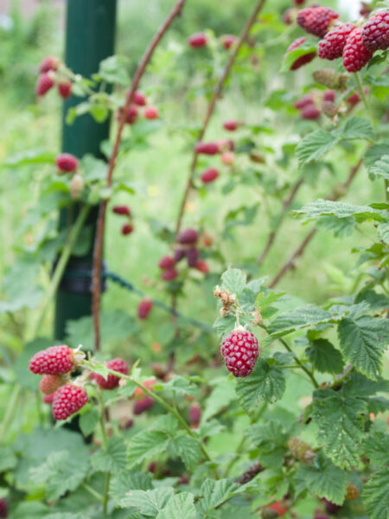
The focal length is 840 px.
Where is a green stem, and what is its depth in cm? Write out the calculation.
Location: (61, 265)
Edges: (32, 336), (86, 205)
Size in pixels = √((86 − 32)² + (336 − 205)²) = 142 px
Real size ≈ 13.0 cm
Distance = focal length × real size / size in pixels = 840 × 13.0 / 142 = 76.9 cm
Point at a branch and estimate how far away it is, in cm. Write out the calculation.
Location: (312, 233)
Edges: (272, 286), (362, 158)
Size in pixels = √((362 − 272)² + (286 − 158)²) = 156 px
Real size ≈ 15.2 cm
Distance = focal length × real size / size in pixels = 840 × 15.2 / 156 = 81.8 cm
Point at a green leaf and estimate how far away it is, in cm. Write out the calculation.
Location: (339, 426)
Edges: (330, 389), (349, 469)
Size in pixels = √((349 − 330)² + (469 − 389)²) = 82 px
Real size ≈ 4.9 cm
Distance = focal length × real size / size in pixels = 840 × 4.9 / 82 = 50.2 cm
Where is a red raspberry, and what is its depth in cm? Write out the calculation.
Location: (240, 352)
Edges: (239, 326), (240, 375)
Size in pixels = √((240 − 239)² + (375 − 326)²) = 49 px
Real size ≈ 2.7 cm
Distance = focal length × real size / size in pixels = 840 × 2.7 / 49 = 46.3 cm
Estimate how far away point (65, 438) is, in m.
0.741
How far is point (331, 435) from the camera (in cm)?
49.7
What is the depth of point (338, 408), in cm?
50.8
